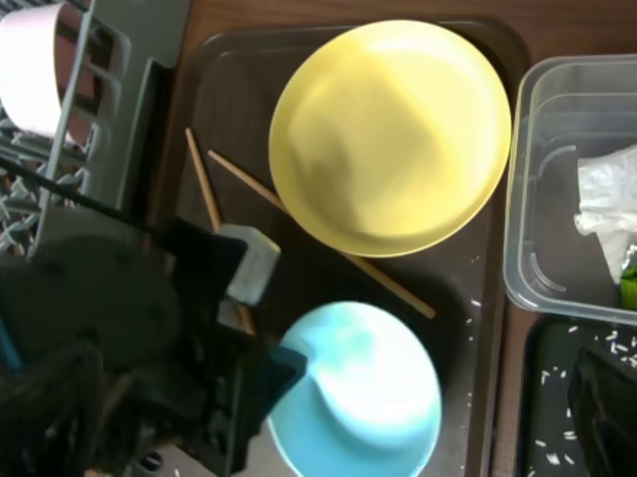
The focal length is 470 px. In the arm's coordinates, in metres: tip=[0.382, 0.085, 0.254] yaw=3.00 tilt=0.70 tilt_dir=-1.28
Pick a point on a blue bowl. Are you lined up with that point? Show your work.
Blue bowl: at (356, 419)
Spot straight below the gripper: (452, 330)
Offset right in the image ~ -0.066 m
Offset up in the image ~ -0.061 m
Image right, in the arm's axes = (cos(yaw), sin(yaw)) = (cos(3.00), sin(3.00)) = (-0.990, 0.141)
Image up, in the arm's axes = (-sin(yaw), cos(yaw)) = (-0.141, -0.990)
Move = offset right * image right + offset up * image up = -0.066 * (-0.990, 0.141) + (-0.061) * (-0.141, -0.990) = (0.074, 0.051) m
Goal = tip + move = (0.382, 0.085) + (0.074, 0.051) = (0.456, 0.136) m
Length of the move = sqrt(0.074**2 + 0.051**2) = 0.090 m
Lined up (within 0.02 m)? 0.090 >= 0.02, so no
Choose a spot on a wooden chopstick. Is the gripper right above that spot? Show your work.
Wooden chopstick: at (362, 264)
Spot straight below the gripper: (452, 330)
Offset right in the image ~ -0.065 m
Offset up in the image ~ 0.048 m
Image right, in the arm's axes = (cos(yaw), sin(yaw)) = (cos(3.00), sin(3.00)) = (-0.990, 0.141)
Image up, in the arm's axes = (-sin(yaw), cos(yaw)) = (-0.141, -0.990)
Move = offset right * image right + offset up * image up = -0.065 * (-0.990, 0.141) + 0.048 * (-0.141, -0.990) = (0.058, -0.057) m
Goal = tip + move = (0.382, 0.085) + (0.058, -0.057) = (0.440, 0.028) m
Length of the move = sqrt(0.058**2 + (-0.057)**2) = 0.081 m
Lined up (within 0.02 m)? 0.081 >= 0.02, so no
